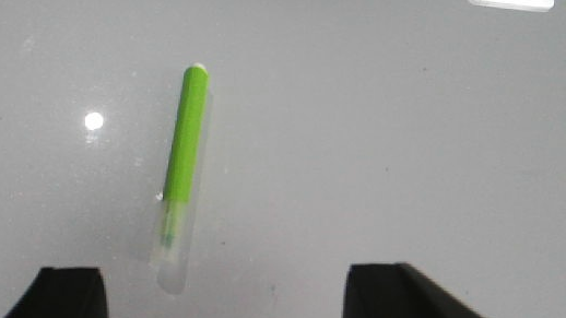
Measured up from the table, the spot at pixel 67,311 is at 8 in.
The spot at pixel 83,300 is 8 in above the table.
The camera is 12 in above the table.
